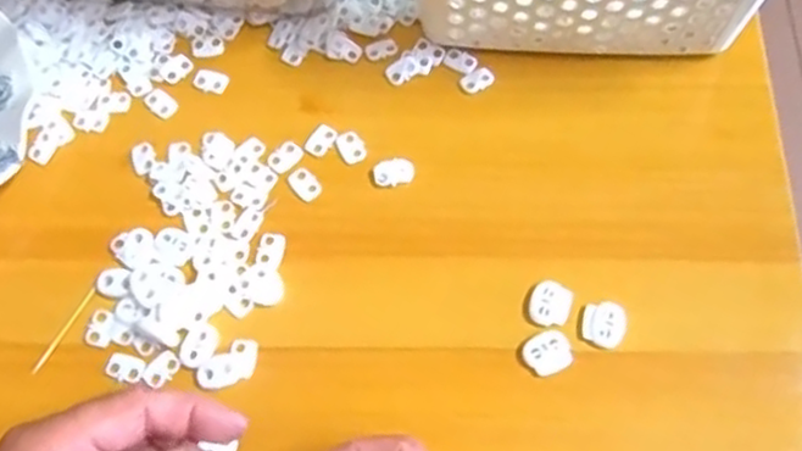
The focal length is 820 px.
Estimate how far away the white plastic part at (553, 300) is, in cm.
40.7
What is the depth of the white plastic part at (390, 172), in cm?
44.1
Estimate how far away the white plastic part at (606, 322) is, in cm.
40.0
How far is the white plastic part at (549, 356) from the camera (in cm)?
39.8
